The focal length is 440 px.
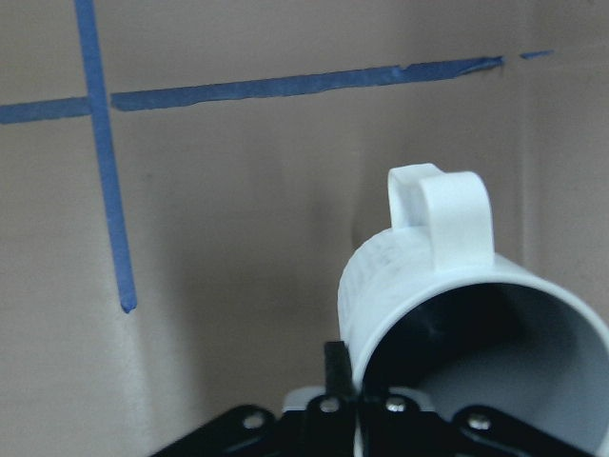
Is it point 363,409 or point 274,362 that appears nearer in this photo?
point 363,409

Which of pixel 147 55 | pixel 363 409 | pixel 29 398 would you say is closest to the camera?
pixel 363 409

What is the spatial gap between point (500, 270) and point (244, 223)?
5.50 inches

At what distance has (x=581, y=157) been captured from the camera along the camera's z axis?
9.87 inches

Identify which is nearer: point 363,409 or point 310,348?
point 363,409

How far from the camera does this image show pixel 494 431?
0.333ft

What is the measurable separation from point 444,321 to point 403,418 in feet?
0.376

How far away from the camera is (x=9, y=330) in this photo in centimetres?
25.0

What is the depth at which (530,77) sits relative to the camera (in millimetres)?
243

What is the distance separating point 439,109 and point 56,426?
28.7 cm

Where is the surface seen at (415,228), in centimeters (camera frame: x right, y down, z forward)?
(4.7, 0.1, 19.4)

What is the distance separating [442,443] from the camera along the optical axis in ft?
0.327

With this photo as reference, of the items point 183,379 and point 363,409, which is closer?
point 363,409

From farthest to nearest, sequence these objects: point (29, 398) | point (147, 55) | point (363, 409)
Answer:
1. point (29, 398)
2. point (147, 55)
3. point (363, 409)

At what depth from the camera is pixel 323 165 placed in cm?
24.4

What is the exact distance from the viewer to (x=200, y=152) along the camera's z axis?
240mm

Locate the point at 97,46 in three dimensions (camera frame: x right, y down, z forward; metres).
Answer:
(-0.111, -0.095, 0.230)

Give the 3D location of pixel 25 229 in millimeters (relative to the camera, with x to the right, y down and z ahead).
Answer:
(-157, 1, 243)

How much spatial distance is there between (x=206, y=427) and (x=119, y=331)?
17.1cm

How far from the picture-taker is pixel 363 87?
240 mm

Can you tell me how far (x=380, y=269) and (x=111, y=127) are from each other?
16.3cm

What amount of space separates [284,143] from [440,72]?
0.093 metres

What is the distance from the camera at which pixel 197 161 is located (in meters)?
0.241
